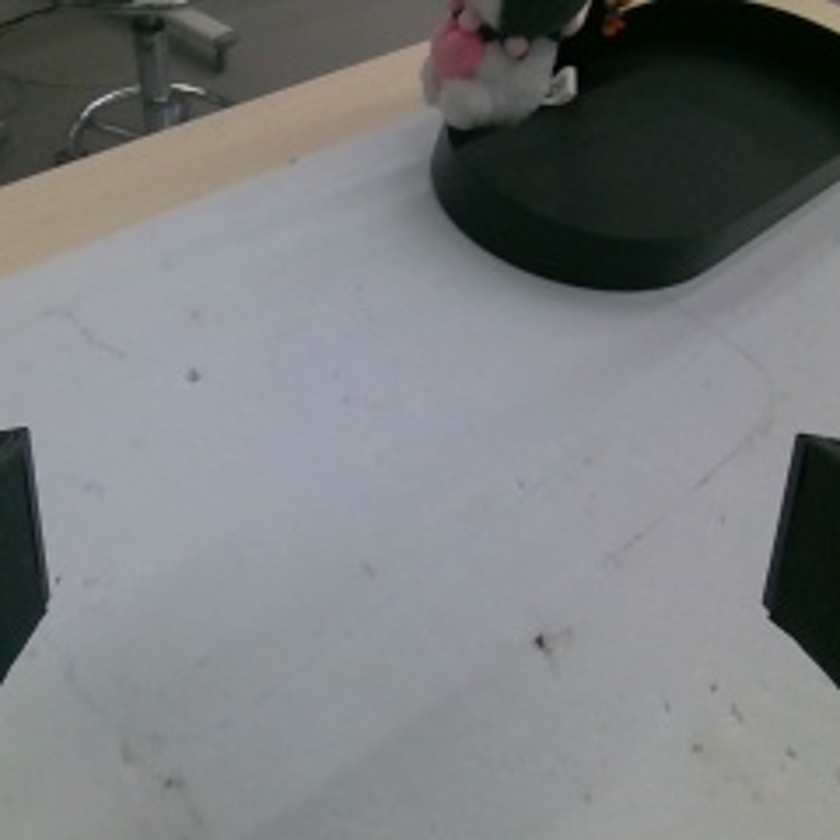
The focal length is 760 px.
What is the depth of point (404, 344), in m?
0.307
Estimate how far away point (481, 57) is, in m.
0.329
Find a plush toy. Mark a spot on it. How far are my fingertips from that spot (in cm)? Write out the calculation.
Where the fingertips would meet: pixel (394, 470), depth ≈ 11.4 cm
Plush toy: pixel (491, 78), depth ≈ 33.4 cm
Ahead = object depth - fingertip depth = 33.4 - 11.4 = 22.0 cm
Right of the fingertips ≈ 6.2 cm
Down from the fingertips ≈ -15.8 cm
Total distance = √(ahead² + right² + down²) = √(22.0² + 6.2² + (-15.8)²) = 27.8 cm
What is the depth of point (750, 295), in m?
0.342
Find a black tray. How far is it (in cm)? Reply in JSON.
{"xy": [733, 106], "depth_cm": 44.7}
